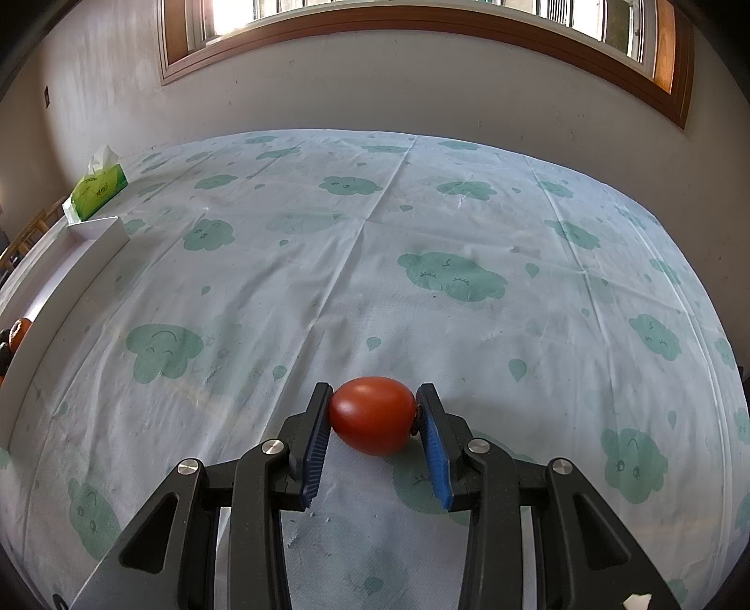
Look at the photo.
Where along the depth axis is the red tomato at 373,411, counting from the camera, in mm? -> About 95 millimetres.
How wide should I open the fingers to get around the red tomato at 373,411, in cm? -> About 3.1 centimetres.
